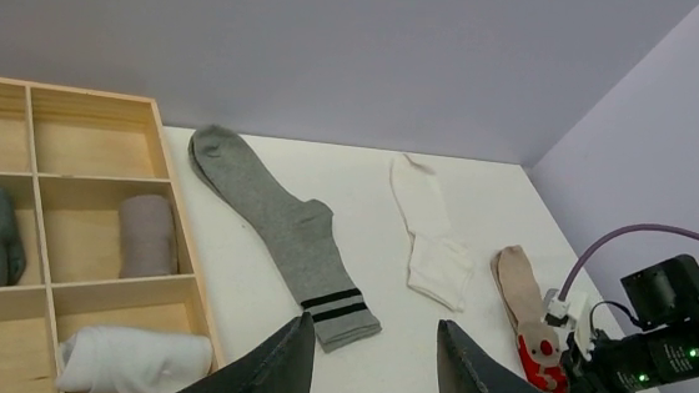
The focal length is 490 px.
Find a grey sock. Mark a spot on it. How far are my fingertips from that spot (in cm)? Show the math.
Where the fingertips would meet: at (374, 328), depth: about 14.9 cm
Grey sock: at (293, 226), depth: about 57.2 cm
Forward = object depth - fingertip depth = 57.2 - 14.9 = 42.3 cm
Right of the fingertips: about -11.1 cm
Down from the fingertips: about -6.9 cm
Total distance = sqrt(forward^2 + right^2 + down^2) = sqrt(42.3^2 + (-11.1)^2 + (-6.9)^2) = 44.3 cm
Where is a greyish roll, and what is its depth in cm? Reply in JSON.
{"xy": [144, 216], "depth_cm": 43.6}
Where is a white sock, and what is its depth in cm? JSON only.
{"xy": [441, 266], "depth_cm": 67.2}
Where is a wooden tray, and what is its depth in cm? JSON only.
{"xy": [78, 151], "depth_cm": 48.9}
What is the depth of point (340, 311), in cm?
53.8
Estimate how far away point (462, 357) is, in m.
0.11
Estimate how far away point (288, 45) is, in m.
0.54
